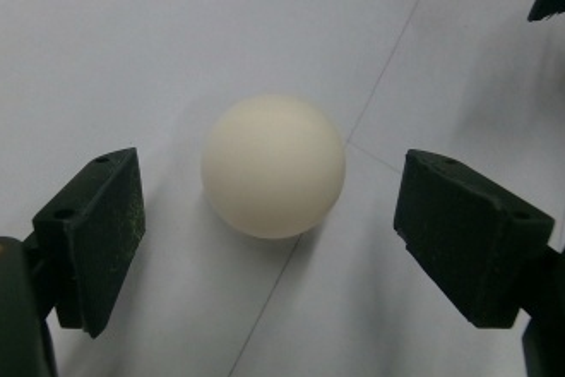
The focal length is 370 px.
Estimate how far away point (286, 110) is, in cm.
9.3
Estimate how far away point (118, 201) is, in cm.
8.8
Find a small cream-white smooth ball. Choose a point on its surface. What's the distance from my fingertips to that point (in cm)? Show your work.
Where the fingertips would meet: pixel (262, 189), depth ≈ 10.8 cm
Small cream-white smooth ball: pixel (273, 160), depth ≈ 8.9 cm
Ahead = object depth − fingertip depth = 8.9 − 10.8 = -1.9 cm
Right of the fingertips ≈ 0.2 cm
Down from the fingertips ≈ -0.6 cm
Straight-line distance = √(ahead² + right² + down²) = √((-1.9)² + 0.2² + (-0.6)²) = 2.0 cm
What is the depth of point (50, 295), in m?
0.073
